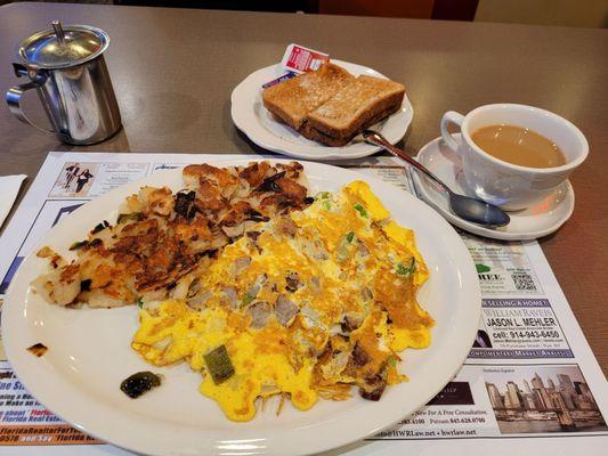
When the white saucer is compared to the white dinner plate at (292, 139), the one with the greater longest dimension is the white dinner plate.
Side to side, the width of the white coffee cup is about 9 cm.
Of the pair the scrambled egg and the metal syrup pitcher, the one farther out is the metal syrup pitcher.
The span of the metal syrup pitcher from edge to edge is 9 cm.
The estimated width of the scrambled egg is 13 cm.
